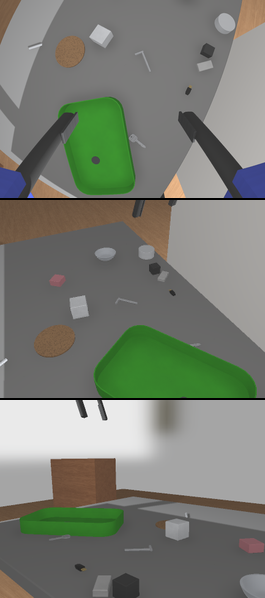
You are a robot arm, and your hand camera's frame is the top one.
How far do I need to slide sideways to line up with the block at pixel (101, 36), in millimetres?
67 mm left
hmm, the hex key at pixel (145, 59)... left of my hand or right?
right
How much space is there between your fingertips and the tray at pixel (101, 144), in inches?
12.9 in
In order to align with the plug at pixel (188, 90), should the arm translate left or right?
right
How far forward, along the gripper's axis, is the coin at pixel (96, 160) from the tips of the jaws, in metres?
0.235 m
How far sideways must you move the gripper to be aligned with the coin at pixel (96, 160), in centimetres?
9.7 cm left
